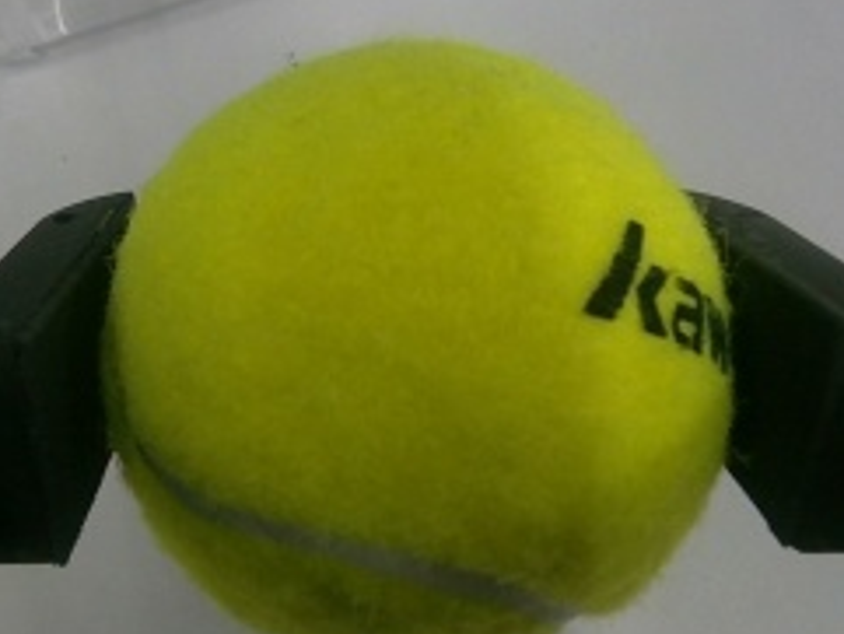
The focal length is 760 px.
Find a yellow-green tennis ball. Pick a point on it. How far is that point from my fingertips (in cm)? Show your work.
Where the fingertips would meet: at (401, 317), depth ≈ 11.2 cm
Yellow-green tennis ball: at (418, 355), depth ≈ 6.5 cm
Forward = object depth - fingertip depth = 6.5 - 11.2 = -4.7 cm
Right of the fingertips ≈ -0.2 cm
Down from the fingertips ≈ 0.0 cm
Straight-line distance = √(forward² + right² + down²) = √((-4.7)² + (-0.2)² + 0.0²) = 4.7 cm
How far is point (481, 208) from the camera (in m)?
0.07
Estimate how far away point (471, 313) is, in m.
0.07
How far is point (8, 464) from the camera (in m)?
0.07
